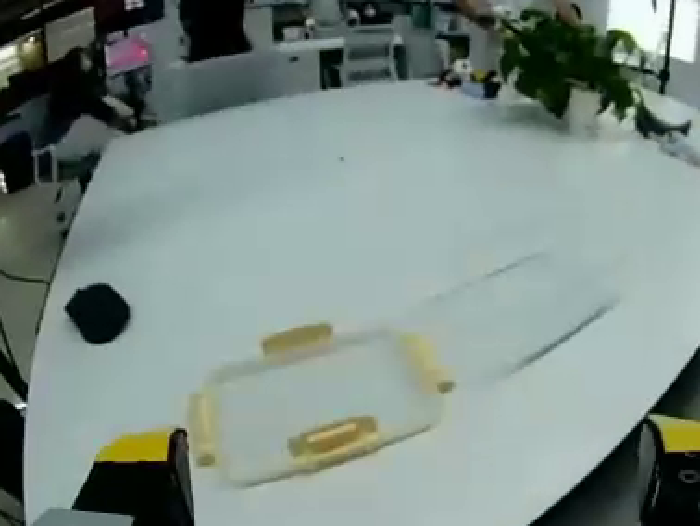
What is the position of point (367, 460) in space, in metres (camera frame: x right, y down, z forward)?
(0.008, 0.136, 0.248)

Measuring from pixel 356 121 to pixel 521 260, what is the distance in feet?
1.930

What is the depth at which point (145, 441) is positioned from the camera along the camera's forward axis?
9.4 centimetres

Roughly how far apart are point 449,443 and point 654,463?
0.200m

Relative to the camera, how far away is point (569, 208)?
49.7 centimetres

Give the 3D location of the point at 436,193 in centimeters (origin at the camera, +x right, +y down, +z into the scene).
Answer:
(12.3, -10.0, 55.2)

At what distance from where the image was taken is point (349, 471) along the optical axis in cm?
24.3

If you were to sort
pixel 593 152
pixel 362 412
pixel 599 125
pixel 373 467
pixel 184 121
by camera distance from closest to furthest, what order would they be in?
pixel 373 467
pixel 362 412
pixel 593 152
pixel 599 125
pixel 184 121

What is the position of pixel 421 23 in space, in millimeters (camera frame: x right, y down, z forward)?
(670, -2539, 3560)

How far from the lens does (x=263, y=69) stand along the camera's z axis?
3.596ft

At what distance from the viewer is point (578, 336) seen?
31.3 centimetres

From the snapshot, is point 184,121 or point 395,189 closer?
point 395,189

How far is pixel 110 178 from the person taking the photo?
73.0 centimetres

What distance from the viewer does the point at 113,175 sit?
0.741m

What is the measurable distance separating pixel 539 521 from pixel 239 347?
0.281 meters

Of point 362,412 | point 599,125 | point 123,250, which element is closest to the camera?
point 362,412

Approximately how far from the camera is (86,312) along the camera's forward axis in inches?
13.64

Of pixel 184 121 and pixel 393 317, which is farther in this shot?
pixel 184 121

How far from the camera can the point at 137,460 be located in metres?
0.085

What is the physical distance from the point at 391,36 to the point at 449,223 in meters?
2.884

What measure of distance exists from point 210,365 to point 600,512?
330mm

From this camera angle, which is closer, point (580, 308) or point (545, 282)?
point (580, 308)

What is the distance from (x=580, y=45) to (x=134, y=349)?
96.8 cm
